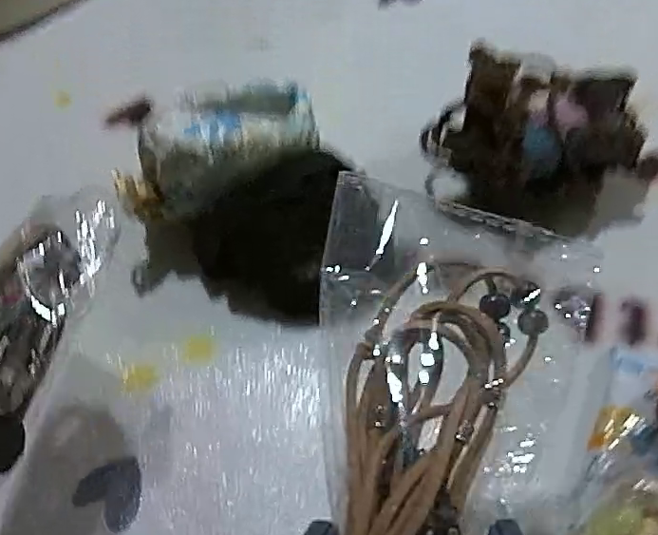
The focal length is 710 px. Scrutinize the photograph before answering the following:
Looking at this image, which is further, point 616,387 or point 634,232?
point 634,232

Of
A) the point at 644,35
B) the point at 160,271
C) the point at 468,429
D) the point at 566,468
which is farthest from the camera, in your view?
the point at 644,35

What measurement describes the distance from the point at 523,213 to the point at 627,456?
12.9 centimetres

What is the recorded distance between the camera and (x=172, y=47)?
446 millimetres

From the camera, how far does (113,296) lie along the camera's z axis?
305mm

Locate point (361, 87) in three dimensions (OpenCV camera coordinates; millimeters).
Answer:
(16, -101, 389)

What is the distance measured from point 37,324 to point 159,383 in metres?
0.083

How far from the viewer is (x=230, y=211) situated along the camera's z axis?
28.4 cm

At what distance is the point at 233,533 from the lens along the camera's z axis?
0.227 metres

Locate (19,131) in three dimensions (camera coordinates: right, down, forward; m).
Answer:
(-0.193, -0.088, 0.406)

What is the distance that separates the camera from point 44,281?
0.201 meters

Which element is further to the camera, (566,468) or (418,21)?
(418,21)

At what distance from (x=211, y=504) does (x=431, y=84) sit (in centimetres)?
25.7

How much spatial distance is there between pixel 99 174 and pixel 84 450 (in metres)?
0.164

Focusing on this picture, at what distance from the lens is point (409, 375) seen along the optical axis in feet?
0.502

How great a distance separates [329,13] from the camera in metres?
0.451

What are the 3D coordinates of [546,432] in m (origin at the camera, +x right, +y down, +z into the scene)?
(0.077, 0.058, 0.239)

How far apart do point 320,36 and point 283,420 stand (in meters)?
0.268

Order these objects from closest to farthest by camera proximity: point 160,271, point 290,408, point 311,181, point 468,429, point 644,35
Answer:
1. point 468,429
2. point 290,408
3. point 311,181
4. point 160,271
5. point 644,35

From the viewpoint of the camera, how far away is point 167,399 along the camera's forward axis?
0.876 feet

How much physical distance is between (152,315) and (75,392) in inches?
1.83

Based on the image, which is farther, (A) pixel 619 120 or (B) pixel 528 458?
(A) pixel 619 120

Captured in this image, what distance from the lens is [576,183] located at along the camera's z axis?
0.293 meters
